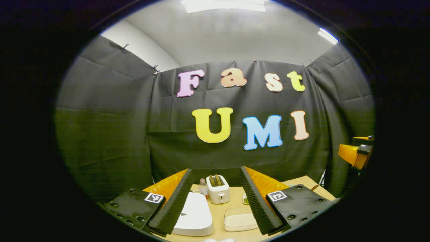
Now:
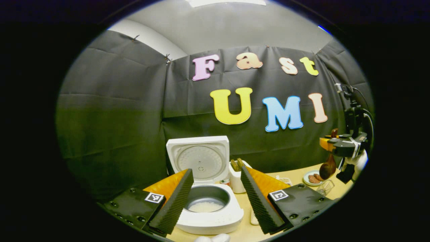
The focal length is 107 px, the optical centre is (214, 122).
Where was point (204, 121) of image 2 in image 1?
[186, 138]
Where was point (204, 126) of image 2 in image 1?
[186, 143]
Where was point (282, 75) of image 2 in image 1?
[266, 92]
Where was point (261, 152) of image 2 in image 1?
[239, 168]
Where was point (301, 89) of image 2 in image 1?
[283, 107]
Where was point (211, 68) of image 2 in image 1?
[195, 84]
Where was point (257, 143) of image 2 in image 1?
[235, 160]
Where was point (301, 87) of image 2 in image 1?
[284, 105]
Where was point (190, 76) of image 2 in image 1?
[174, 92]
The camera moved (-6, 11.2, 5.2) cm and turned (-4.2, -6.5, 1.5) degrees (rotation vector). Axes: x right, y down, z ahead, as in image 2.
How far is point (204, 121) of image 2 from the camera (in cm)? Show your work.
Match in image 1: (186, 138)
Lens distortion: small
Without the rotation = (186, 138) rotated by (4.2, 6.5, -1.5) degrees = (199, 130)
Parallax in y = 130 - 121 = 9 px, too small to triangulate
Depth ≈ 93.1 cm
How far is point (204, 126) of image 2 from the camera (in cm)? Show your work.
Match in image 1: (186, 143)
Lens distortion: small
Without the rotation = (186, 143) rotated by (4.2, 6.5, -1.5) degrees = (199, 135)
Parallax in y = 135 - 126 = 9 px, too small to triangulate
Depth ≈ 92.7 cm
